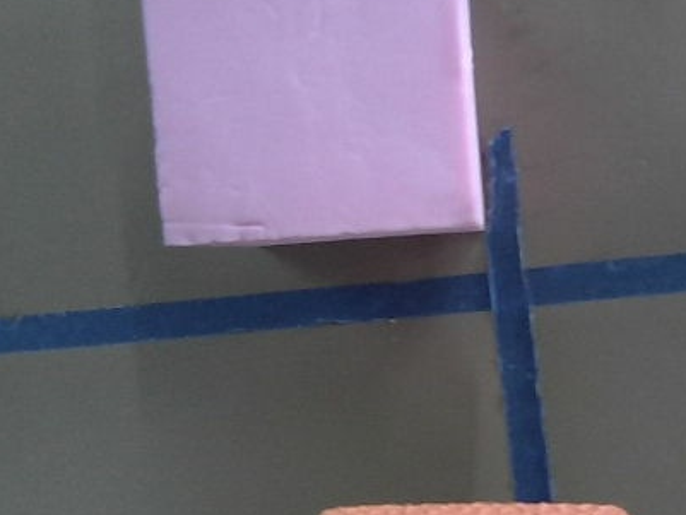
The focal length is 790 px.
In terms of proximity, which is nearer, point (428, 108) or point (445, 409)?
point (428, 108)

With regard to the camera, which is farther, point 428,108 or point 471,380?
point 471,380

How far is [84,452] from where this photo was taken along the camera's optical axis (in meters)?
0.223

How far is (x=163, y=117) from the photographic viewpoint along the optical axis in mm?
156

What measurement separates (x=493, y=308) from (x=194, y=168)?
0.087 meters

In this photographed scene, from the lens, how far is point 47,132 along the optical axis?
22.4cm

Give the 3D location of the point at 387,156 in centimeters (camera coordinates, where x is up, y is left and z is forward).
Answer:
(1.9, -0.8, 14.9)

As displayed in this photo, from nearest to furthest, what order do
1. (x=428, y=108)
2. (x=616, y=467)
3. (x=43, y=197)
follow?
(x=428, y=108), (x=616, y=467), (x=43, y=197)

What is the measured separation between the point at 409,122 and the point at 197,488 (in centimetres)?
12.3

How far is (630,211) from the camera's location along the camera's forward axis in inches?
7.72

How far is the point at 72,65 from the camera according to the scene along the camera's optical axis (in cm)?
22.3

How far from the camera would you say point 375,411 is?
20.8cm

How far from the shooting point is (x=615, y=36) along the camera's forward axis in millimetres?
196

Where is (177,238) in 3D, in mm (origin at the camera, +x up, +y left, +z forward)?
(4, 31, 156)

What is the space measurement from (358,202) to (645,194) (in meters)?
0.087

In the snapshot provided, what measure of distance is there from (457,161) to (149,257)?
4.12 inches

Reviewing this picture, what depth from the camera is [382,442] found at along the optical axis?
0.208m

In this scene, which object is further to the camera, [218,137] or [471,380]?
[471,380]

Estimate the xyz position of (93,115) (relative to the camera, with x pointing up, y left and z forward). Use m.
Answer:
(0.038, 0.067, 0.222)

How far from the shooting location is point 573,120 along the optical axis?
0.198m

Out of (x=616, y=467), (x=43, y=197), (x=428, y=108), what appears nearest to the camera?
(x=428, y=108)

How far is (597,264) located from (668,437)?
0.155ft

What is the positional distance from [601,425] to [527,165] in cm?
6.9
